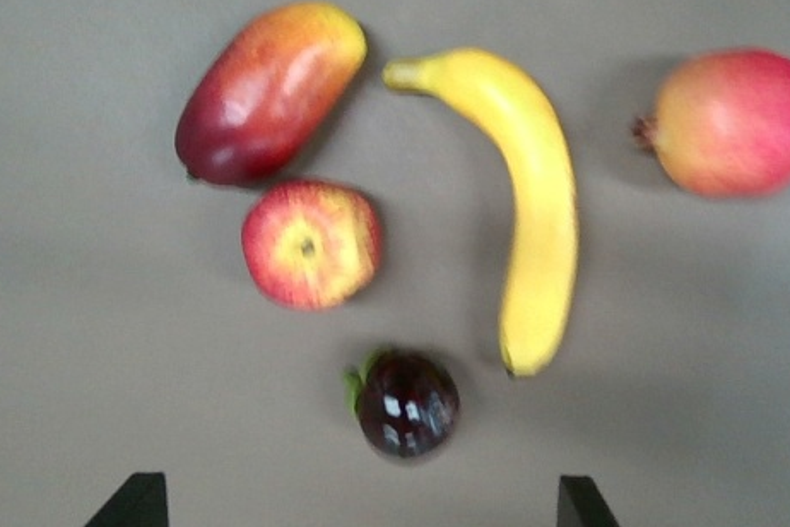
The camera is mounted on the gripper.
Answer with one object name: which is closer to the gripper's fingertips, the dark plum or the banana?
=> The dark plum
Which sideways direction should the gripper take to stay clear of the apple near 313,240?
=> Right
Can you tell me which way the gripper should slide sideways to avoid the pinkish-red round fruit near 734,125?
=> Left
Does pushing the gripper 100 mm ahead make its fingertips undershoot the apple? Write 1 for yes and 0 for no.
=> 1
